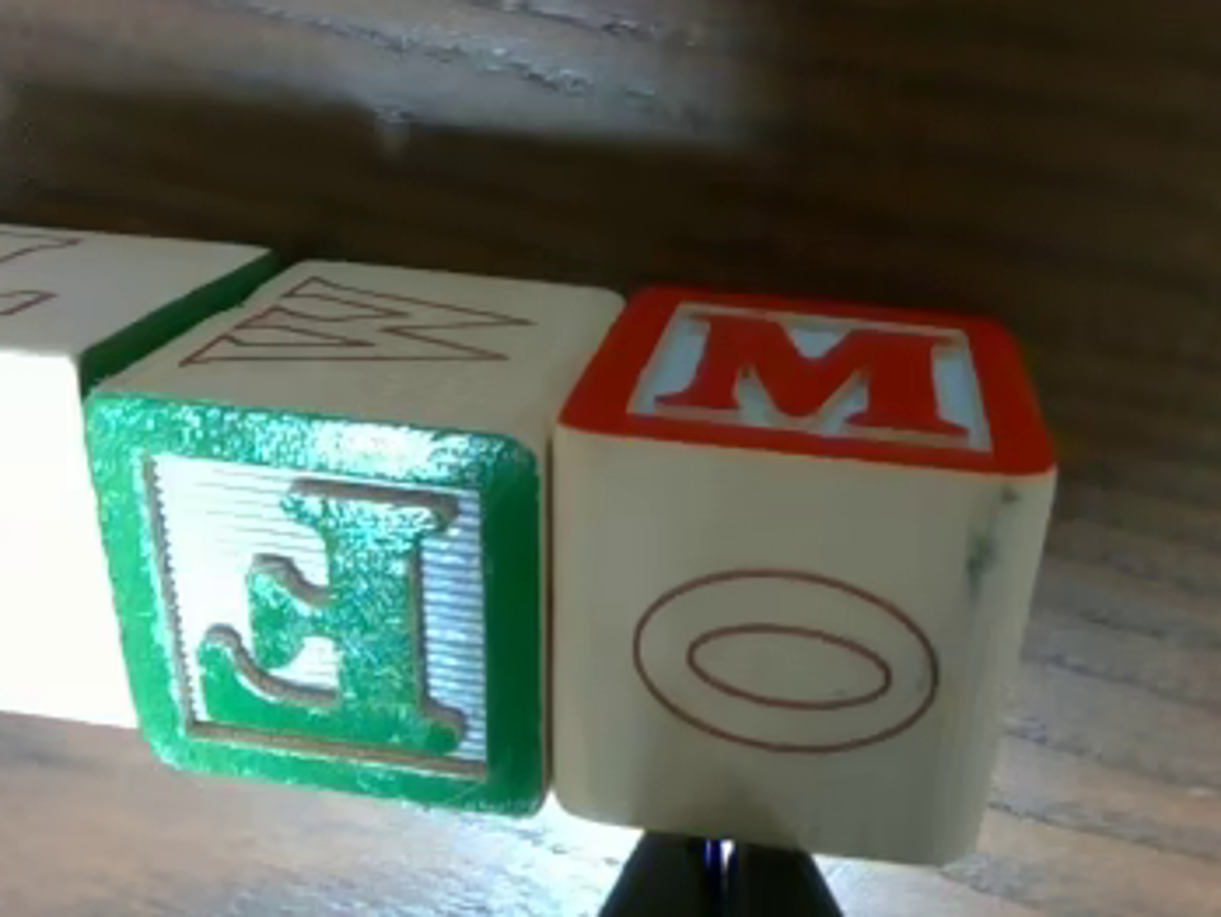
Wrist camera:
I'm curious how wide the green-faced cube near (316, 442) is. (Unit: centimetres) 2.8 centimetres
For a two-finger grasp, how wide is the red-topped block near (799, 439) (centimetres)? 2.8 centimetres
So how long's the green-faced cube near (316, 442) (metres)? 0.039 metres
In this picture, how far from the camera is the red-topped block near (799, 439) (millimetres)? 66 millimetres
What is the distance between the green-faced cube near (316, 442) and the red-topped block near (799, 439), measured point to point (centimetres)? 2.8 centimetres
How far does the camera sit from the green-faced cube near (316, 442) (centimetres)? 6.5 centimetres
